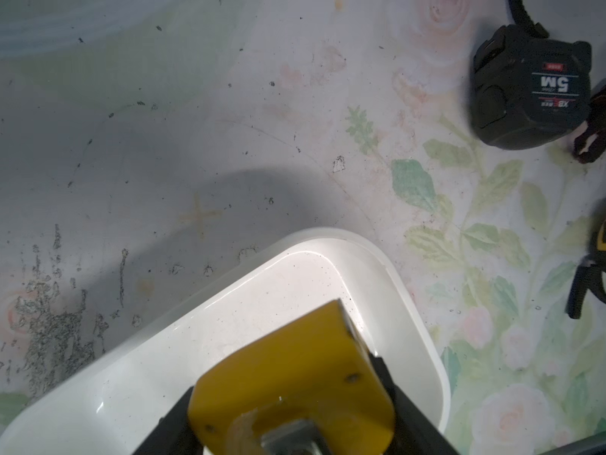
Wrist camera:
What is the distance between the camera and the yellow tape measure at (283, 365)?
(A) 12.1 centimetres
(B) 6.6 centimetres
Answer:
(B)
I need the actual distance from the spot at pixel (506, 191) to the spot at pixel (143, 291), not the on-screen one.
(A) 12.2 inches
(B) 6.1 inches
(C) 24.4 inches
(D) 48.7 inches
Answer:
(A)
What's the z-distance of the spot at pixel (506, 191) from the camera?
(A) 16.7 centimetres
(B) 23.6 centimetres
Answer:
(B)
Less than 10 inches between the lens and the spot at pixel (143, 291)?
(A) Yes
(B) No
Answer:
(A)
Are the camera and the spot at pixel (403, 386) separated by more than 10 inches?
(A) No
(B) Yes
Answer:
(A)
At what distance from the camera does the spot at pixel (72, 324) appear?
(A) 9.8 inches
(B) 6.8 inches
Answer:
(B)
